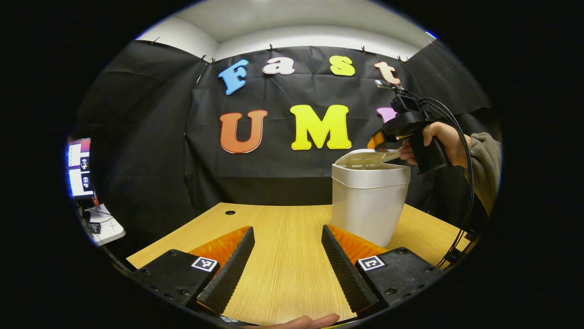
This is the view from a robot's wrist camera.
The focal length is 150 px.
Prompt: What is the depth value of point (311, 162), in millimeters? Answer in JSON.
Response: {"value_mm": 751}

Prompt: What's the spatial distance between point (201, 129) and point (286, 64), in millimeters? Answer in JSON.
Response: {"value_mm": 726}

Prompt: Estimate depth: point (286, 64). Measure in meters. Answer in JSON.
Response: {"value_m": 0.743}

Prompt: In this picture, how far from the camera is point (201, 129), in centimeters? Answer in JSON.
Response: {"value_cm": 73.2}

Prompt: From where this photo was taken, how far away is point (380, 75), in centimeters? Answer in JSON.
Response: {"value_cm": 68.9}

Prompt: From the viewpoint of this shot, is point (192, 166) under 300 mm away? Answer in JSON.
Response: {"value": false}

